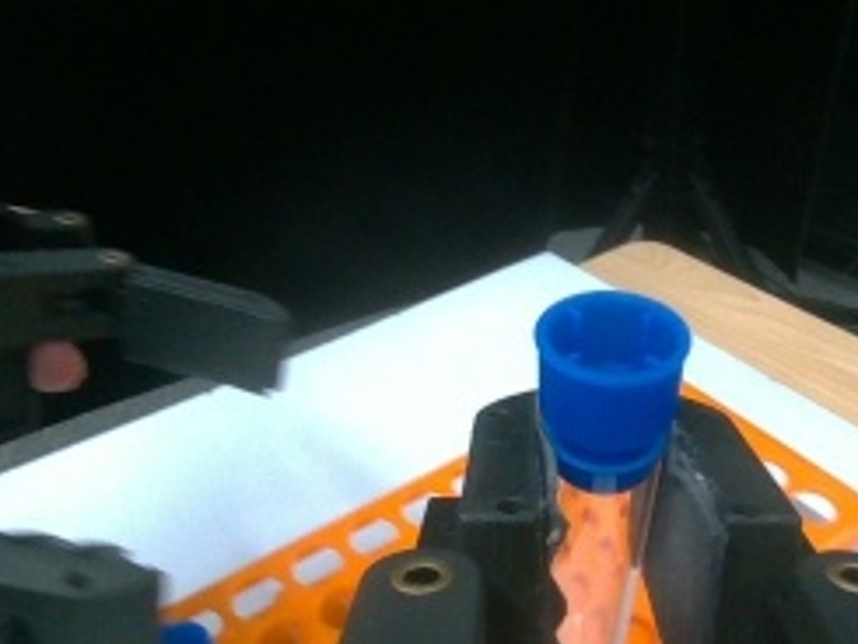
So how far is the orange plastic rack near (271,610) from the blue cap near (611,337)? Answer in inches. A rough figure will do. 9 inches
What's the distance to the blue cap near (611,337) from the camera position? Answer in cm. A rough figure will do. 7 centimeters
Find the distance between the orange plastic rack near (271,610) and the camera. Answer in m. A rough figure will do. 0.26 meters
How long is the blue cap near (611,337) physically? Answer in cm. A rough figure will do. 2 centimeters
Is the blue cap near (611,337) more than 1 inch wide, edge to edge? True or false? False
